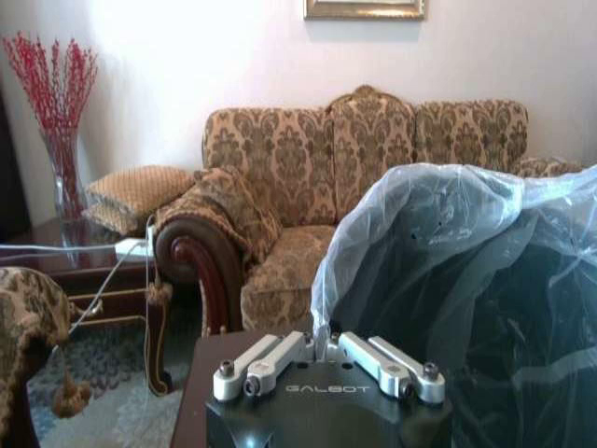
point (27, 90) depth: 1.64 meters.
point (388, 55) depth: 2.13 meters.
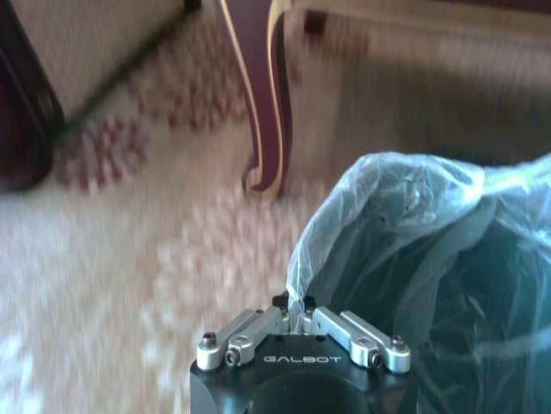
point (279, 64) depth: 0.47 meters.
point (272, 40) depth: 0.44 meters.
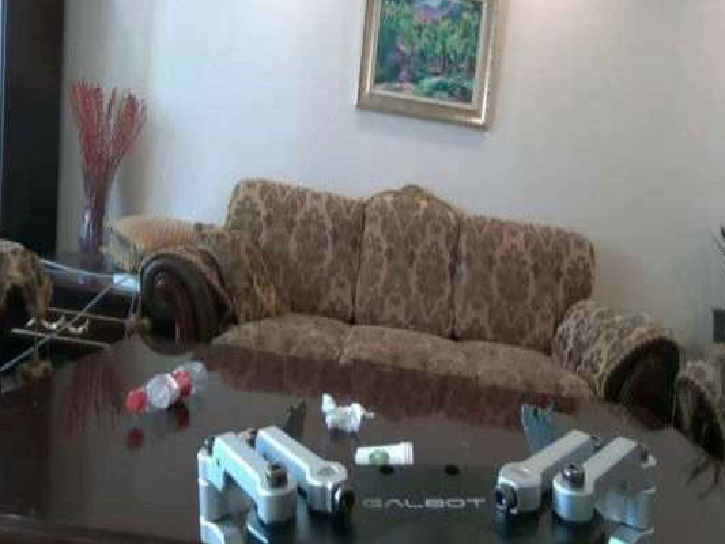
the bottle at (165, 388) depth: 0.99 meters.
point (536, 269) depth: 2.44 meters.
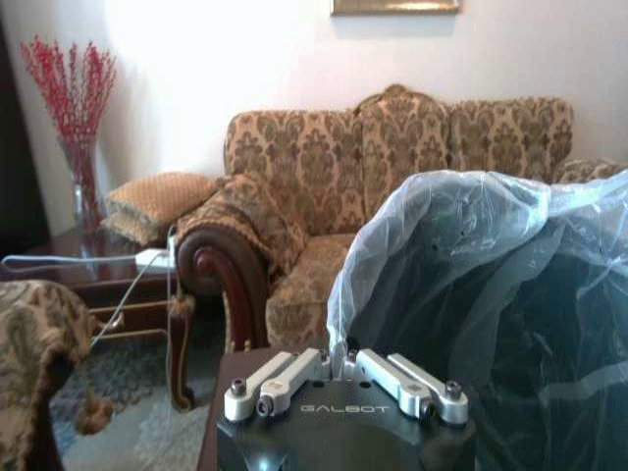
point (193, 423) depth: 1.33 meters.
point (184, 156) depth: 2.03 meters.
